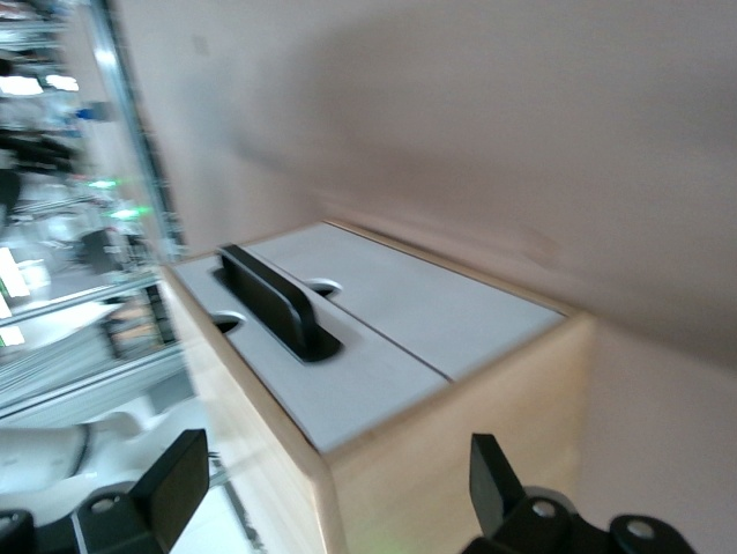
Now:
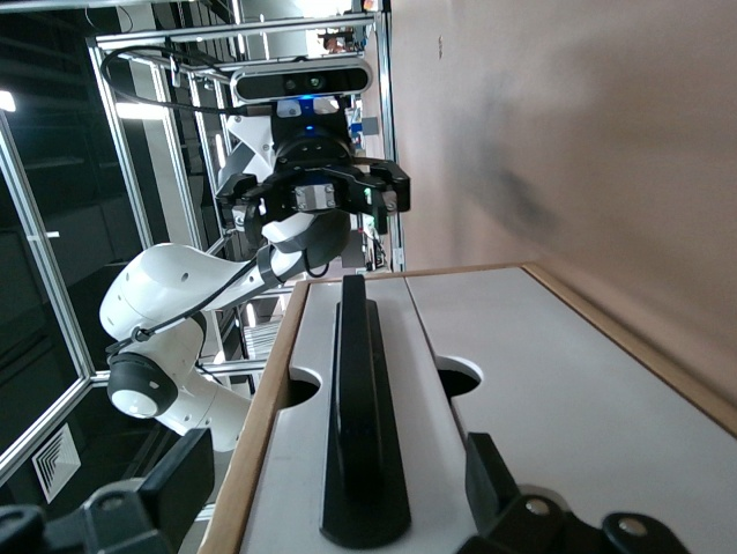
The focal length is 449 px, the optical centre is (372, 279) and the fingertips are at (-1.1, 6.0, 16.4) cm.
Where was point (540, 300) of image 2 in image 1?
[347, 238]
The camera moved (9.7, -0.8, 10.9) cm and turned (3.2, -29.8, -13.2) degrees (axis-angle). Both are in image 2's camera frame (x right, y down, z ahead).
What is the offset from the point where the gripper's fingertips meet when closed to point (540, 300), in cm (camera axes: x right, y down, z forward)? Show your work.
Same point in image 1: (347, 238)
Lens distortion: small
With the camera's turn undone = (347, 238) rotated by (-3.2, 29.8, 13.2) degrees = (603, 285)
Shift in x = 603 - 540 = 63 px
Pixels from centre = 603 - 372 = 231 px
Depth = (focal length * move right - pixels from centre * move ahead) / shift = (449 * 9.7 - 231 * 10.9) / 63 = (4355.3 - 2517.9) / 63 = 1837.4 / 63 = 29.2 cm
Right of the camera = (x - centre x) * depth / focal length = (540 - 372) * 29.2 / 449 = 10.9 cm
Down from the camera = (y - centre y) * depth / focal length = (300 - 279) * 29.2 / 449 = 1.4 cm
From the fingertips = (right, down, depth) - fingertips = (10.9, 1.4, 29.2) - (-1.1, 6.0, 16.4) = (12.0, -4.6, 12.8) cm
Between the fingers? no
